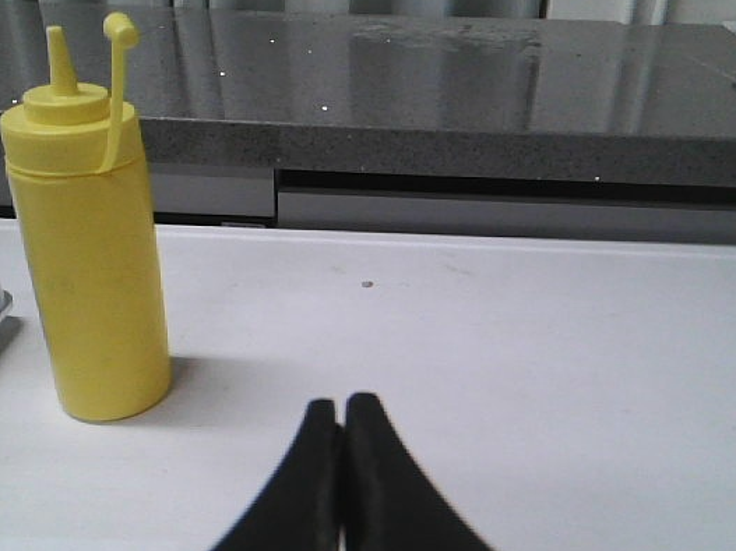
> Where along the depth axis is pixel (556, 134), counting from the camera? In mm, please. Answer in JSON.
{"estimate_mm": 546}
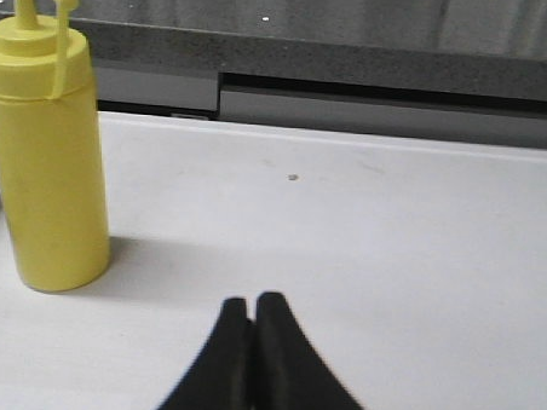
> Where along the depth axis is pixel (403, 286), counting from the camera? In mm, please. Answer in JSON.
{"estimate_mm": 426}
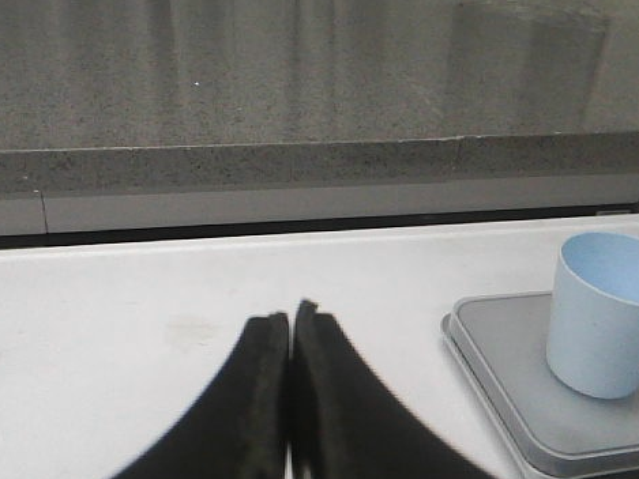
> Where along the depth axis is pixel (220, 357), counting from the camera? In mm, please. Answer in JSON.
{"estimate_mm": 489}
